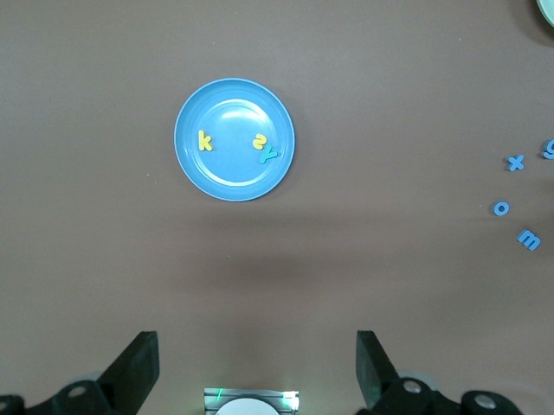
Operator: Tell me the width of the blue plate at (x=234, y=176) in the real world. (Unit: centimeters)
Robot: 19.9 cm.
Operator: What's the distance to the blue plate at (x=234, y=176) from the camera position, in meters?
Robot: 0.578 m.
